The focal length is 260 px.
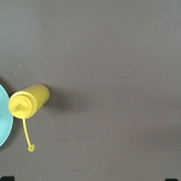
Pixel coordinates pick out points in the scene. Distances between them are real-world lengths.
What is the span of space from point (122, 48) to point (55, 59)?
14.7 cm

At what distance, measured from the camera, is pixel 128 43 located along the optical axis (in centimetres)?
55.4

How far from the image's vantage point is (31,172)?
0.602 metres

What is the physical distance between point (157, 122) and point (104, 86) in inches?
5.85

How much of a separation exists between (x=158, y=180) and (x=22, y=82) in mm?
390

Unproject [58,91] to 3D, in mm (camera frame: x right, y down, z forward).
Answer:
(-70, 1, 572)

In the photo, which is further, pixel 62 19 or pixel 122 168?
pixel 122 168

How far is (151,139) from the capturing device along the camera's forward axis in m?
0.585

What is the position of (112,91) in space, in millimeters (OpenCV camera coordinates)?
(49, 3, 570)

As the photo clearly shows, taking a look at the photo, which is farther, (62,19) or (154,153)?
(154,153)

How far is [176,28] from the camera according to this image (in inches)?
21.55

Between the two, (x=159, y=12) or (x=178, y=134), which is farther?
(x=178, y=134)

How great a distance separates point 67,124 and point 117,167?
6.13 inches

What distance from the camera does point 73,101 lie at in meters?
0.575

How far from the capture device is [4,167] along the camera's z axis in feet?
1.971

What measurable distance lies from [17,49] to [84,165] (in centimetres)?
30.2

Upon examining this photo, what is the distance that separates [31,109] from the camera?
431mm

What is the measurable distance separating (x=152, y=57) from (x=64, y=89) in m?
0.208

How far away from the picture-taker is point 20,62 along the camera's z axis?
1.850 ft

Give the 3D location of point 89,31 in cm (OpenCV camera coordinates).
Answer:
(-0.1, -12.6, 55.2)

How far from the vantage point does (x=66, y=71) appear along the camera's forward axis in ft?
1.854
